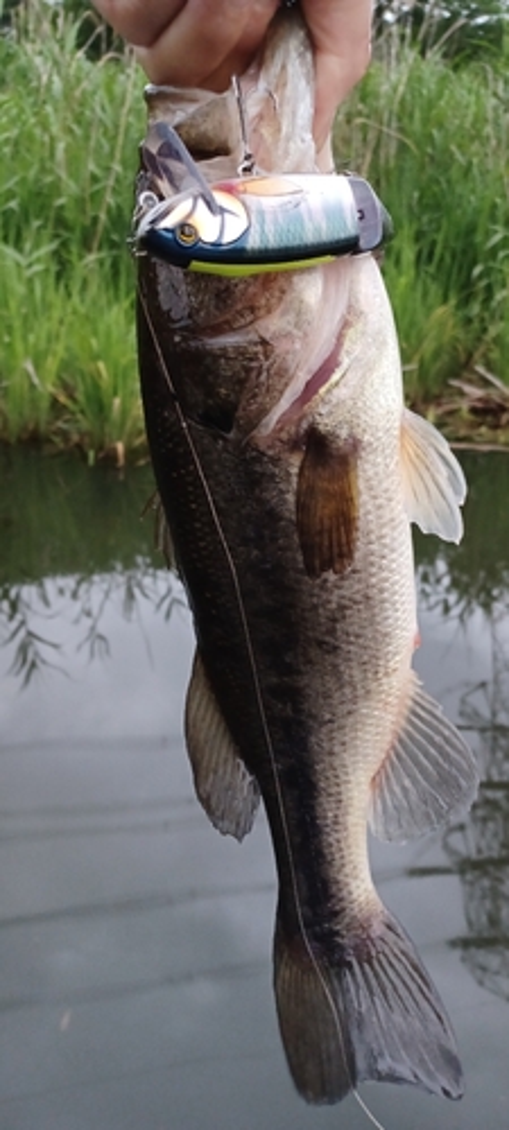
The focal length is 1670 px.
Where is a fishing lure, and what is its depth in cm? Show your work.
Position in the image: (249, 215)
Edge pixels: (139, 204), (390, 231)
Size in pixels = sqrt((390 - 139)^2 + (231 - 204)^2) = 252 px
Actual size: about 9.0 cm
Distance from the camera = focal length * actual size / size in pixels = 1670 * 9.0 / 252 = 59.6 cm
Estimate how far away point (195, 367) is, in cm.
62.7
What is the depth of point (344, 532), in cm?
64.5
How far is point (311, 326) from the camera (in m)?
0.630
